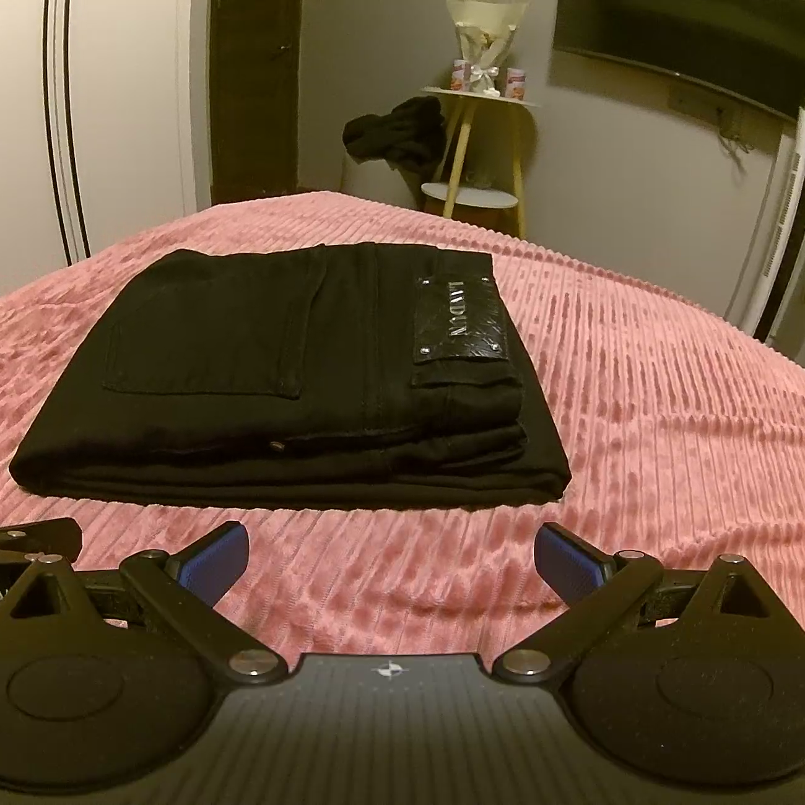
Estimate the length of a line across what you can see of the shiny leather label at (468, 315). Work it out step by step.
Real size: about 5.8 cm
Endpoints: (415, 318), (505, 314)
Size in the image = sqrt((505 - 415)^2 + (318 - 314)^2) = 90 px
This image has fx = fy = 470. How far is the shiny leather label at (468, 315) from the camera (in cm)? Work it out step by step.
Depth = focal length * real size / size in the image = 470 * 5.8 / 90 = 30.3 cm
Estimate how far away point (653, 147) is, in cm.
129.3
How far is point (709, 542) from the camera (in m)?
0.219
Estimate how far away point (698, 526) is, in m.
0.230
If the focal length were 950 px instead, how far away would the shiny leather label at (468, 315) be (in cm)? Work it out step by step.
Depth = focal length * real size / size in the image = 950 * 5.8 / 90 = 61.2 cm
